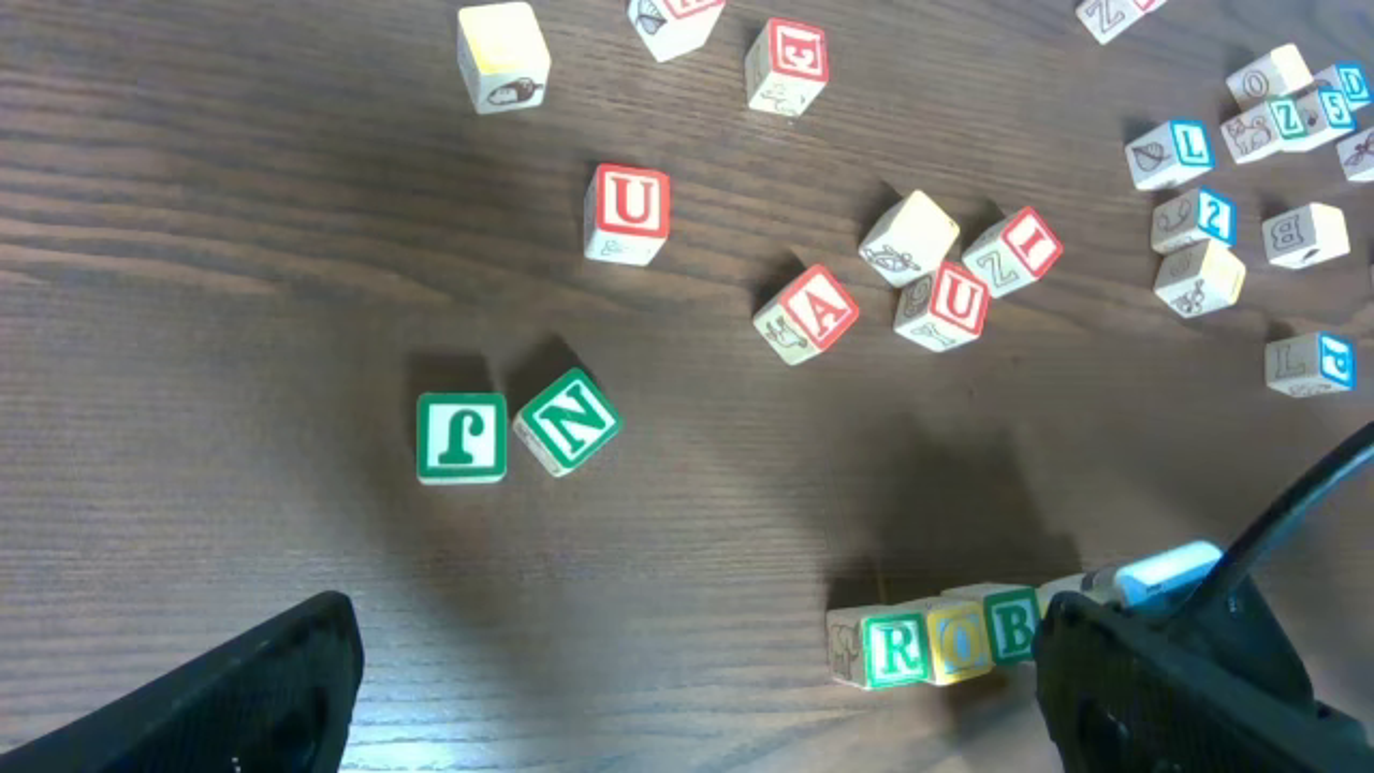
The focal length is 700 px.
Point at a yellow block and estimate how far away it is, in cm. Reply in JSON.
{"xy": [503, 35], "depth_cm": 28.3}
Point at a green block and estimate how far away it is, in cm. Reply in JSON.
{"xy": [460, 419], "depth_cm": 24.9}
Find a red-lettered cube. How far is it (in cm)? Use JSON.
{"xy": [627, 211], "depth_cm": 28.6}
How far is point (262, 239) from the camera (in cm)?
26.7
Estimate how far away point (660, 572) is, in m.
0.292
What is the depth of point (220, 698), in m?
0.069
